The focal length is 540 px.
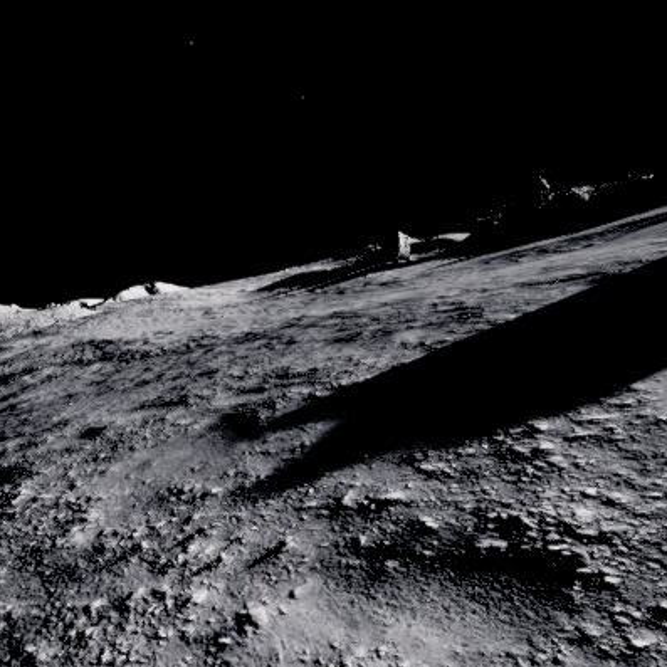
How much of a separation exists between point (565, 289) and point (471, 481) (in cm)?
632

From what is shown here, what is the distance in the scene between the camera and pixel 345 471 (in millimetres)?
3211

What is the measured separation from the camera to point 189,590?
7.57ft

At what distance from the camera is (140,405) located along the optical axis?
7.51m

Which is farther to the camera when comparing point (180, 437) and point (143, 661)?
point (180, 437)

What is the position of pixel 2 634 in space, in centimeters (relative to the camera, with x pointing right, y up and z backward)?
(-149, -136, -233)

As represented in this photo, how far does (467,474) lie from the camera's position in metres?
2.74

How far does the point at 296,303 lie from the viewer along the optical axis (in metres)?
29.4

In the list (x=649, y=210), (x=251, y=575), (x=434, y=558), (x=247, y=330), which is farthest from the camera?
(x=649, y=210)

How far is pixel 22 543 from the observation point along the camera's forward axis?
133 inches

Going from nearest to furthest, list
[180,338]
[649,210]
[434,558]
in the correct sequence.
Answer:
1. [434,558]
2. [180,338]
3. [649,210]

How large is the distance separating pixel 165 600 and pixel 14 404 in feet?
40.8

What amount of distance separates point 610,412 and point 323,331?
8.23 metres

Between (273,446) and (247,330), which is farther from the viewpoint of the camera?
(247,330)

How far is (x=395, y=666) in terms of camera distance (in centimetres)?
157

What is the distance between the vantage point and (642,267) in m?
8.30

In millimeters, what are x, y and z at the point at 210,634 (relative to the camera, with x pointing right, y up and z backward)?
(-466, -1149, -1956)

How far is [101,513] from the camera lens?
357cm

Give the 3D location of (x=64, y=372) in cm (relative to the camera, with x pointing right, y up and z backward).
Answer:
(-859, -132, -1736)

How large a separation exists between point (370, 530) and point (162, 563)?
3.55 ft

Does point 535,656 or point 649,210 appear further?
point 649,210

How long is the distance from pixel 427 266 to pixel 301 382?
31.7 meters

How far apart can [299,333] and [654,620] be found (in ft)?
35.2
